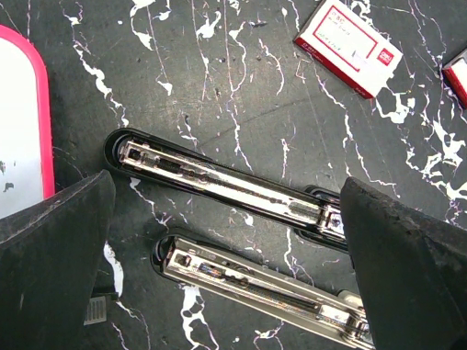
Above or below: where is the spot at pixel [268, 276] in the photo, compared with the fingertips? Below.
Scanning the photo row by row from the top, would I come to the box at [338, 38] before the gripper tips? Yes.
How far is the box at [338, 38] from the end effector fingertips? 6.6in.
